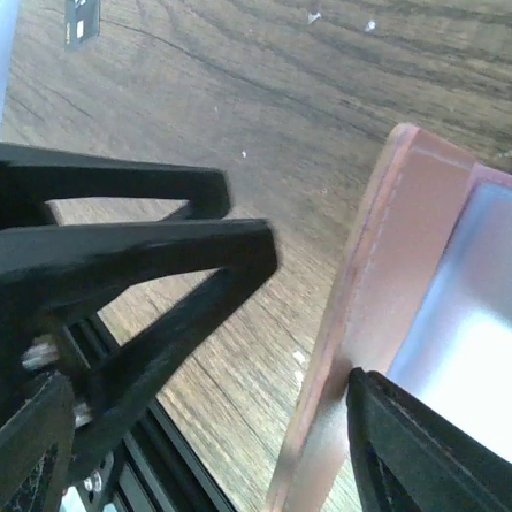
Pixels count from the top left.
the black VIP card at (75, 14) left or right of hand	left
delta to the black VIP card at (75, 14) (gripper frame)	10.1 cm left, 8.0 cm up and 29.8 cm forward
